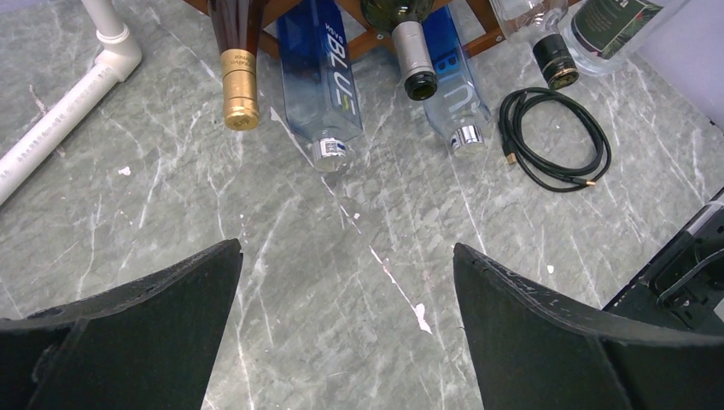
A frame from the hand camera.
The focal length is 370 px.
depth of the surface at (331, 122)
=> 36.1 centimetres
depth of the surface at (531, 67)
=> 57.0 centimetres
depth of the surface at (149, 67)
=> 45.5 centimetres
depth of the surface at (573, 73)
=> 35.1 centimetres
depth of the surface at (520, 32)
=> 39.2 centimetres
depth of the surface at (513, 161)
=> 48.4 centimetres
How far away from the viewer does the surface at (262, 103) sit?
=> 46.3 centimetres
